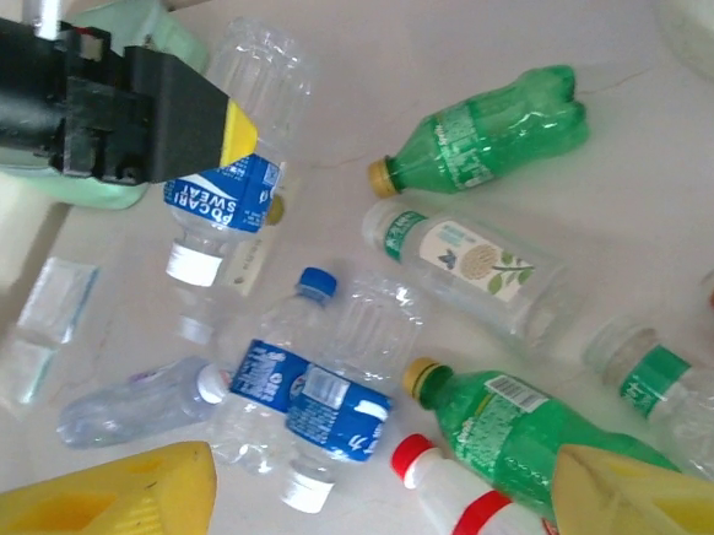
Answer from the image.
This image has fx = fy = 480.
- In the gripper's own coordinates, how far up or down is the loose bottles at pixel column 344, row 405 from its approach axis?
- Down: 12.3 cm.
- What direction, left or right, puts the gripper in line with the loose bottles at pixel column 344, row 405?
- Left.
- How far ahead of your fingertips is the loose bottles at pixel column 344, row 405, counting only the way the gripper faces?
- 16.7 cm.
